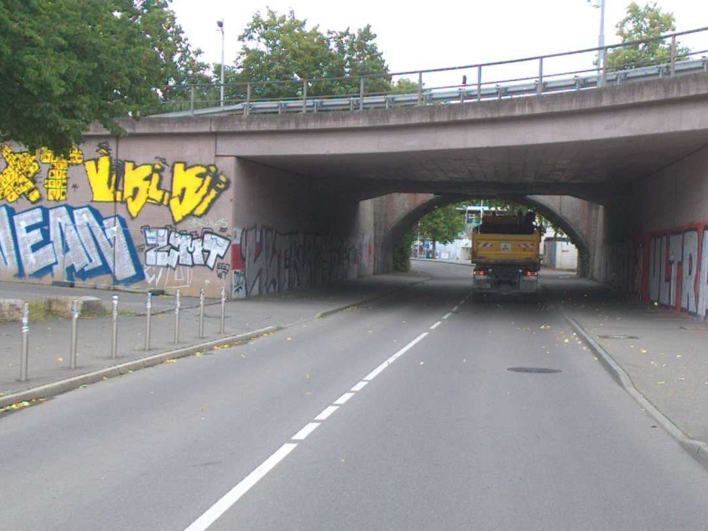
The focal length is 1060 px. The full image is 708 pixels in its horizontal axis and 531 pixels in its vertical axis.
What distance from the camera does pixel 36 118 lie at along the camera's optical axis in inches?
832

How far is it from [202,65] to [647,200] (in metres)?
35.3

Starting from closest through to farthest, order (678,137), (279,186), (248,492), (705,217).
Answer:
(248,492), (678,137), (705,217), (279,186)

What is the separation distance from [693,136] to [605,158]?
23.3ft

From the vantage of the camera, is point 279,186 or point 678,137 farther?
point 279,186

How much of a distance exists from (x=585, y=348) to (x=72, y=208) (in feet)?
71.8

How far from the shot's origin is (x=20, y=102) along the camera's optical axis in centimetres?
2230

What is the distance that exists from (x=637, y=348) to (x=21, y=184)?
82.3ft

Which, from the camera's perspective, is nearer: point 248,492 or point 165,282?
point 248,492

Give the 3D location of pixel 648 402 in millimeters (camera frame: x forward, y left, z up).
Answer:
(12172, -3444, -1532)

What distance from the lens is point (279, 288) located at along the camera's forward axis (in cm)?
4083

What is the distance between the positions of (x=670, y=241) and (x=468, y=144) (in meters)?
8.64

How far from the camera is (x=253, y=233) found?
36.5 metres

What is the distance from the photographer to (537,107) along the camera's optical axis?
27585mm

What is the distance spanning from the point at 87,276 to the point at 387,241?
126 feet

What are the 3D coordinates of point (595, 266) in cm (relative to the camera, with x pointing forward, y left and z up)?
(6737, -1558, -4)

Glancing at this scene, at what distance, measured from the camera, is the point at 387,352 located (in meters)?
18.9

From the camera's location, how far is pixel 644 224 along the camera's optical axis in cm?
4074

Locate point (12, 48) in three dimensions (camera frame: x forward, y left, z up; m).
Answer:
(19.99, 6.29, 3.82)

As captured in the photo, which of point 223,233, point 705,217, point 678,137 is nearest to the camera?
point 678,137

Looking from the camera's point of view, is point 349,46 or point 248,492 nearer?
point 248,492

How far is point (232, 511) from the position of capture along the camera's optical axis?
688 cm

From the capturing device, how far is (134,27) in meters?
24.2
